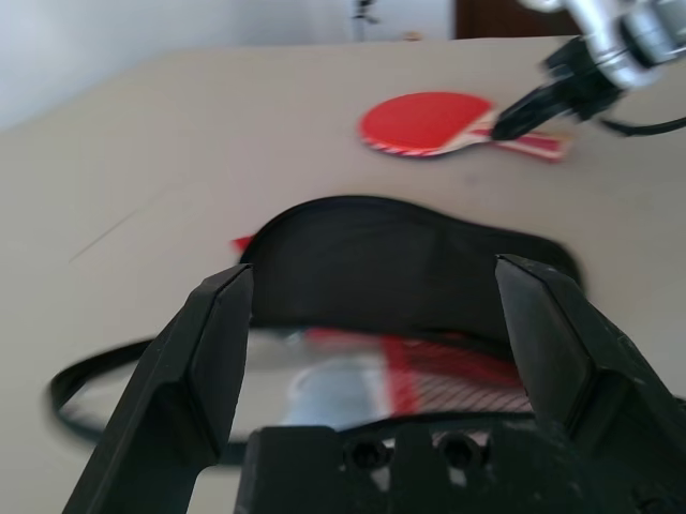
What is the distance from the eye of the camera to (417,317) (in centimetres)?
28.9

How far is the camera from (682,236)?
0.32 metres

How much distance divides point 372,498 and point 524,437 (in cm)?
2.5

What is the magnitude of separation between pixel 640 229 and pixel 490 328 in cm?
16.2

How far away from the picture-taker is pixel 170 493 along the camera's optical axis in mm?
77

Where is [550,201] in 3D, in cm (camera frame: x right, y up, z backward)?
(18.3, 5.1, -37.2)

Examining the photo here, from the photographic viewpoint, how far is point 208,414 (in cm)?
8.4

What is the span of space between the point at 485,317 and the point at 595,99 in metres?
0.21

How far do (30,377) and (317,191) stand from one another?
288 mm

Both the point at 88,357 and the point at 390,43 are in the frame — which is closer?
the point at 88,357

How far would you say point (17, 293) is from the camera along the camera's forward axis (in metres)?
0.38

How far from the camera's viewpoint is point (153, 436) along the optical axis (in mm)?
73

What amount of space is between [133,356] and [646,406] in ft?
1.04

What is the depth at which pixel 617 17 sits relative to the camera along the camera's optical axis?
316 millimetres

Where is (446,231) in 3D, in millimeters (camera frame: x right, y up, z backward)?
(86, 23, -352)

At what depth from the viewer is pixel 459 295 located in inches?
11.81

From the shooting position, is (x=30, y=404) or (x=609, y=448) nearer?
(x=609, y=448)

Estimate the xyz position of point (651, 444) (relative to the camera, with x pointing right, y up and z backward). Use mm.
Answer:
(48, -29, -65)

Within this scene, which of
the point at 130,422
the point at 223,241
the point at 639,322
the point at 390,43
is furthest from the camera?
the point at 390,43

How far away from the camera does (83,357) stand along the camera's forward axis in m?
0.31

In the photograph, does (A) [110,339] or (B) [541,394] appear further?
(A) [110,339]

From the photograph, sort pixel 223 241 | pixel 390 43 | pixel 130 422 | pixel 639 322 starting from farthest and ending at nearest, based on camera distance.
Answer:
1. pixel 390 43
2. pixel 223 241
3. pixel 639 322
4. pixel 130 422
